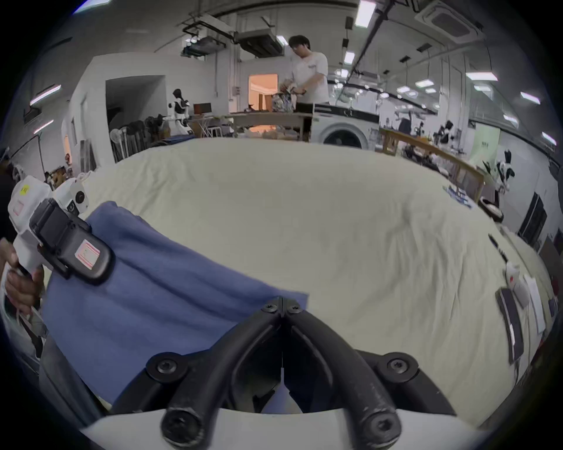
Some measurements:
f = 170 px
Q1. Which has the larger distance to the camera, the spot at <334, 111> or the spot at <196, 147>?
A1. The spot at <334, 111>

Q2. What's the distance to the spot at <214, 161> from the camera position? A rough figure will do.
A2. Roughly 506 millimetres

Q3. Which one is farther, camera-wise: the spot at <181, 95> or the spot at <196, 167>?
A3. The spot at <181, 95>

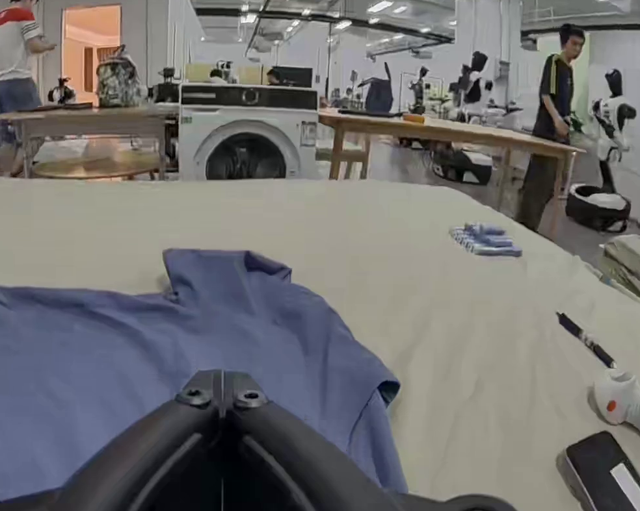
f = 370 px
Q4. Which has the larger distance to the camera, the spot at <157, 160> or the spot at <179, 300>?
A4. The spot at <157, 160>

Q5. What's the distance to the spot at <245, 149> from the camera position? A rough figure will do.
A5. Roughly 1544 millimetres

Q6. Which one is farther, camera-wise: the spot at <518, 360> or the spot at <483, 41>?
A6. The spot at <483, 41>

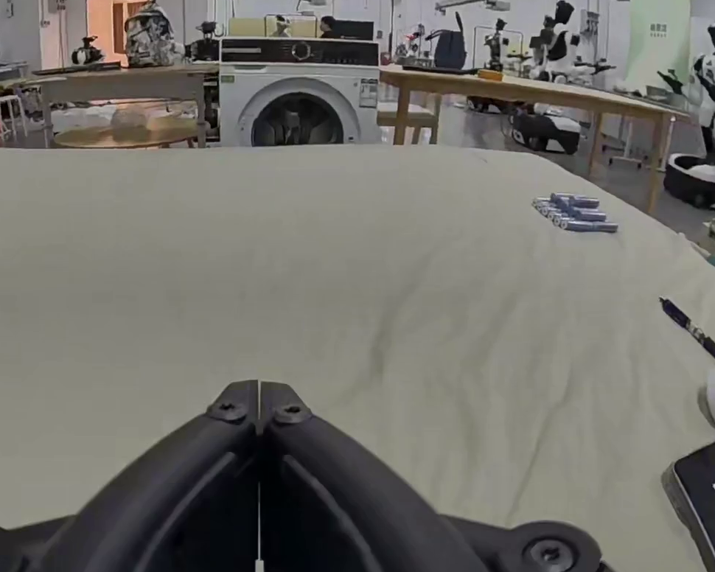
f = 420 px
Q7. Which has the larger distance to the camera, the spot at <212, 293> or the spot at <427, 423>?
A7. The spot at <212, 293>

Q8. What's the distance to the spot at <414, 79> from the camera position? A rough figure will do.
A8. Roughly 1476 millimetres

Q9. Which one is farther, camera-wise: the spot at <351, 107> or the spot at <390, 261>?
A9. The spot at <351, 107>

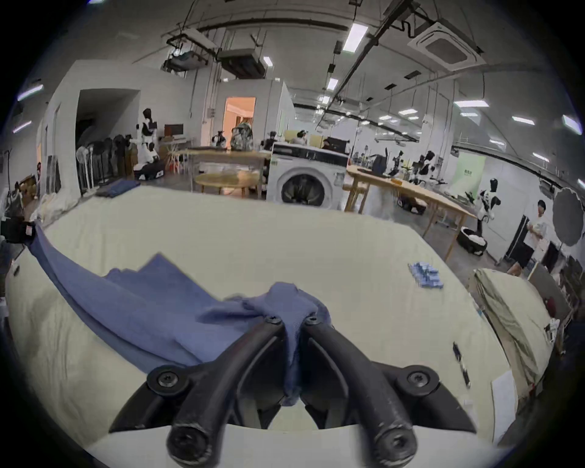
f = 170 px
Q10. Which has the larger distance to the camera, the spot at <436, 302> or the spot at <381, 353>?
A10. The spot at <436, 302>

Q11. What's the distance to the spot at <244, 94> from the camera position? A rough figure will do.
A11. Roughly 4699 millimetres

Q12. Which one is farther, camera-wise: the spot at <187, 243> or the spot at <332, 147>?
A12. The spot at <332, 147>

